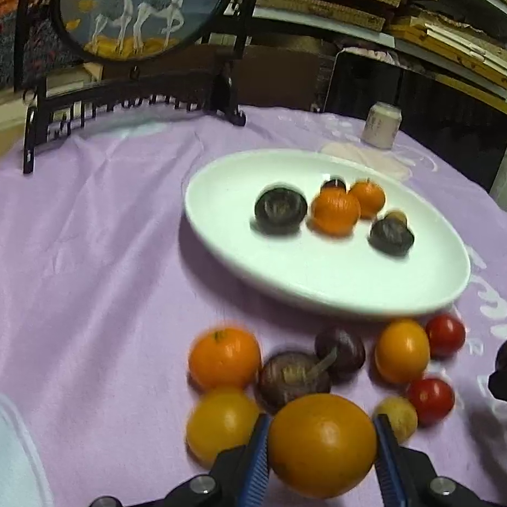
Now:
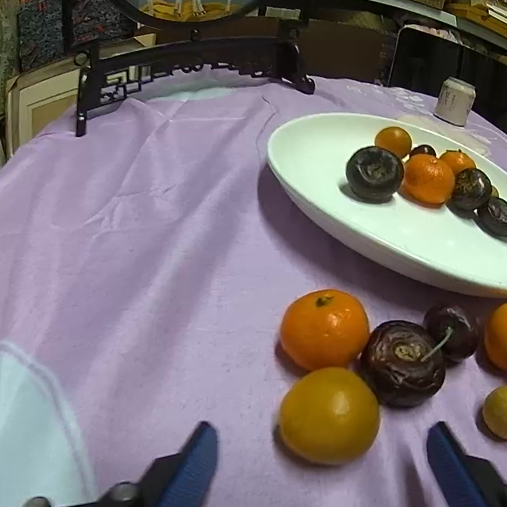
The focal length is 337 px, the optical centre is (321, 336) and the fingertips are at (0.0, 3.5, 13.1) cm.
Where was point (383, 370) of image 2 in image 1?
[272, 390]
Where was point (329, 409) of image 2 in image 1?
[221, 425]
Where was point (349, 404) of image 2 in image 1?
[236, 420]
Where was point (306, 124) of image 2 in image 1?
[222, 167]
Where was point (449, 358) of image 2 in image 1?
[337, 376]
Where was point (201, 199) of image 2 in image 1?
[129, 244]
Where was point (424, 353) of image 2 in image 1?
[307, 374]
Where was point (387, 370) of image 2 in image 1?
[275, 389]
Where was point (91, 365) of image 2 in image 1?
[41, 394]
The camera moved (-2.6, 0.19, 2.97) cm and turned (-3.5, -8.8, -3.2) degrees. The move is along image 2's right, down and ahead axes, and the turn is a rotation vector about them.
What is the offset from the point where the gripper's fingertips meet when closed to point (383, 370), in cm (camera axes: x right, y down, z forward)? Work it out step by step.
Same point in image 1: (272, 390)
Lens distortion: small
With the camera's turn undone = (272, 390) rotated by (3.5, 8.8, 3.2) degrees = (322, 367)
Disparity in x = 322 - 383 = -61 px
Pixels from centre = 322 - 321 = 1 px
Depth = (focal length * move right - pixels from centre * move ahead) / disparity = (337 * (-2.6) - 1 * 2.97) / (-61) = (-876.2 - 2.97) / (-61) = -879.17 / (-61) = 14.4 cm
Right of the camera = (x - centre x) * depth / focal length = (383 - 321) * 14.4 / 337 = 2.6 cm
Down from the camera = (y - centre y) * depth / focal length = (370 - 336) * 14.4 / 337 = 1.5 cm
From the fingertips = (right, down, depth) - fingertips = (2.6, 1.5, 14.4) - (0.0, 3.5, 13.1) = (2.6, -2.0, 1.3) cm
If I closed now, would that point be between the fingertips? no
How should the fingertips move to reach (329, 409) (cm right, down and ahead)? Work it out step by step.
Same point in image 1: (221, 425)
Lens distortion: too large to triangulate
Estimated depth ~ 11.0 cm
Right of the camera = (x - centre x) * depth / focal length = (329 - 321) * 11.0 / 337 = 0.3 cm
Down from the camera = (y - centre y) * depth / focal length = (409 - 336) * 11.0 / 337 = 2.4 cm
From the fingertips = (right, down, depth) - fingertips = (0.3, 2.4, 11.0) - (0.0, 3.5, 13.1) = (0.3, -1.1, -2.1) cm
If I closed now, would that point be between the fingertips? maybe
